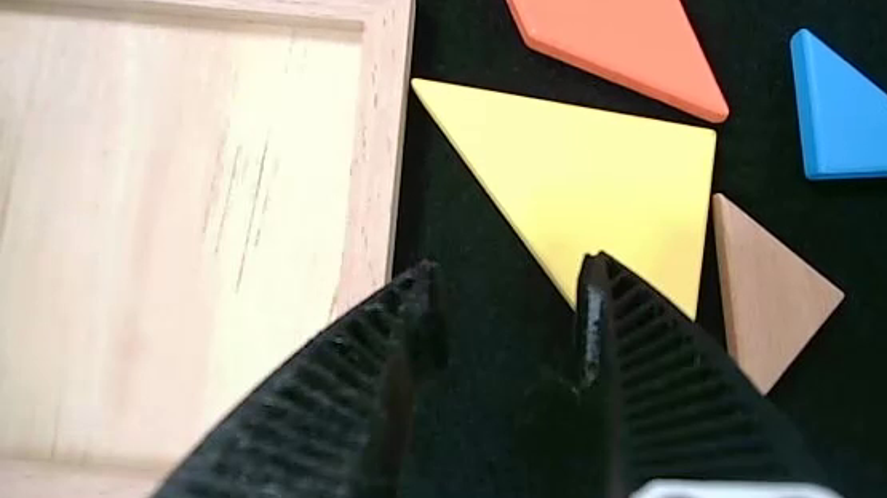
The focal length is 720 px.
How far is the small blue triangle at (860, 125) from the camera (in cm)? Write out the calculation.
Real size ≈ 2.5 cm
Edge pixels: (817, 179), (886, 94)
Apparent size = √((886 - 817)² + (179 - 94)²) = 109 px
Depth = focal length · real size / apparent size = 720 · 2.5 / 109 = 16.5 cm
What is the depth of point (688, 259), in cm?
15.8
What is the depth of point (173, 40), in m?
0.17
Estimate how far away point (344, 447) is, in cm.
9.0
